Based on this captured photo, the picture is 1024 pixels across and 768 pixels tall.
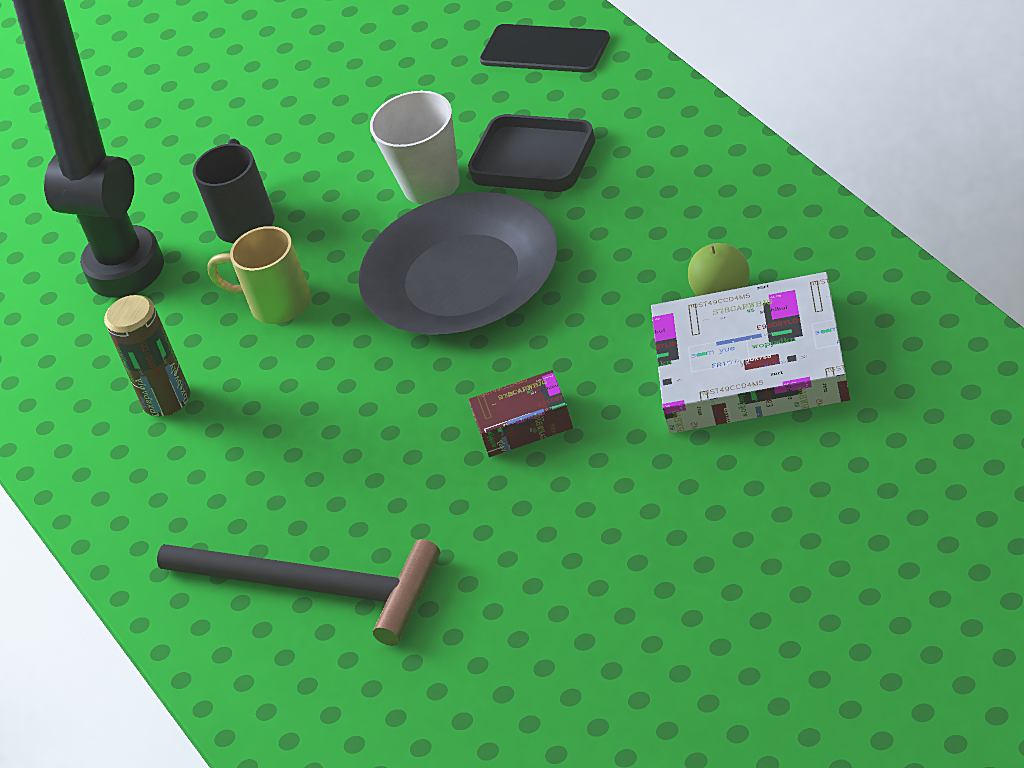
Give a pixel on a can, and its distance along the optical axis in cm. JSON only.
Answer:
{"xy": [147, 355], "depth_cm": 291.5}

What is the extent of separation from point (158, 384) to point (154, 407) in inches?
1.34

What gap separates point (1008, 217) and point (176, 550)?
5.640 feet

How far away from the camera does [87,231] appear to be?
3.088 m

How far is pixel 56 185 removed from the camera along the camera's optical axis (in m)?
3.045

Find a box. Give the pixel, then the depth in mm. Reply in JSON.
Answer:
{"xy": [748, 353], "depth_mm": 2808}

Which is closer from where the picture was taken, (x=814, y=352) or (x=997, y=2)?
(x=814, y=352)

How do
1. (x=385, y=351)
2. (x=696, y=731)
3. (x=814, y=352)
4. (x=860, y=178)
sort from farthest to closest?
(x=860, y=178) → (x=385, y=351) → (x=814, y=352) → (x=696, y=731)

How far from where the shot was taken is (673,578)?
267.7 centimetres

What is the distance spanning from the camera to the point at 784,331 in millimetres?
2819

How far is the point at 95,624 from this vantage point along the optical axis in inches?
155.27

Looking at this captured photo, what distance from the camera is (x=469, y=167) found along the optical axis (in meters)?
3.127

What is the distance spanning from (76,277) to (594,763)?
0.952 m

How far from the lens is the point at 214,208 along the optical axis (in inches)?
122.83

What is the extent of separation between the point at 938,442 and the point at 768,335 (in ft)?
0.683

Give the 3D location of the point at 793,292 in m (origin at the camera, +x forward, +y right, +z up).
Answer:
(2.854, 0.281, 0.091)

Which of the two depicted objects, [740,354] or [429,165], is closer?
[740,354]

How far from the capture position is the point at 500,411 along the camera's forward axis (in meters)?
2.829

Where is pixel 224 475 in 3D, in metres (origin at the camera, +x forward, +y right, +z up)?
(2.902, -0.292, -0.093)
